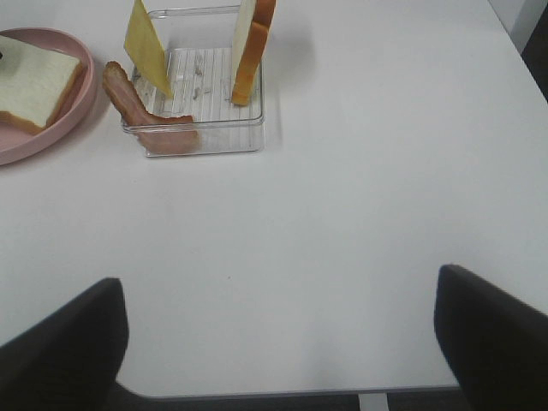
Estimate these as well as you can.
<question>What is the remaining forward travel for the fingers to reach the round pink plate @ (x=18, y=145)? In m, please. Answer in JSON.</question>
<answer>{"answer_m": 0.306}</answer>
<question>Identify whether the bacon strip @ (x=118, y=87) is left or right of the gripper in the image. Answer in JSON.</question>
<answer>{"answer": "left"}</answer>
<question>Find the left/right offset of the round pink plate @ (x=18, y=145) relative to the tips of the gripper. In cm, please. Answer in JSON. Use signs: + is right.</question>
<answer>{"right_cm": -23.8}</answer>
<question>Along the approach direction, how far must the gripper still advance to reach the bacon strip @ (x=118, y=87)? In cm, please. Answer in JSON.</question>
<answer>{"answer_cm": 29.8}</answer>
